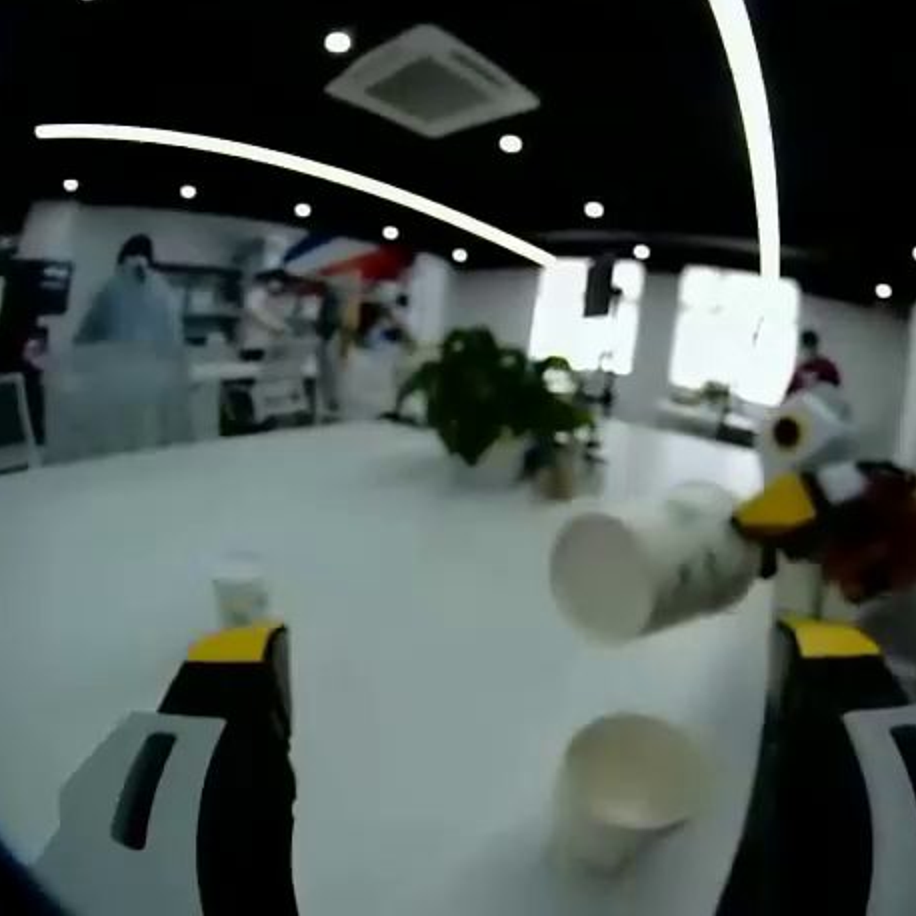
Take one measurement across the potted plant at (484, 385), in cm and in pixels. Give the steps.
Physical span ≈ 30.1 cm
Edges: (442, 347), (555, 451)
Span in the image = √((555 − 442)² + (451 − 347)²) = 154 px
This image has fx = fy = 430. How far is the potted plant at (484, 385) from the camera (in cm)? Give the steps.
Depth = focal length × physical span / span in the image = 430 × 30.1 / 154 = 84.0 cm
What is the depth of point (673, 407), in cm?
354.7
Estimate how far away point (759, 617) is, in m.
0.457
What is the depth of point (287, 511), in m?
0.596
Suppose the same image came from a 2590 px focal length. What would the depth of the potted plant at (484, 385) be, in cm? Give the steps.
Depth = focal length × physical span / span in the image = 2590 × 30.1 / 154 = 506.2 cm
